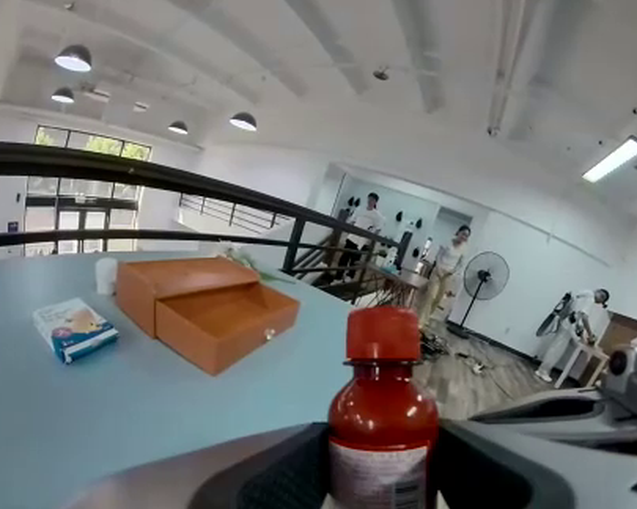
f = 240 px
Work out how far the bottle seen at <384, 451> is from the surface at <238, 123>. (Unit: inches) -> 207.2 in
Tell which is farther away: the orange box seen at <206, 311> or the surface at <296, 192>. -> the surface at <296, 192>
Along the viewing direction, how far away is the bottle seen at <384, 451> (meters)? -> 0.057 m
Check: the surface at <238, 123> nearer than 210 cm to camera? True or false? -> false
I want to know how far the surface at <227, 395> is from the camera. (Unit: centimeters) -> 26.8 cm
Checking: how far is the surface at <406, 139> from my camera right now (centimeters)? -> 413.7 cm
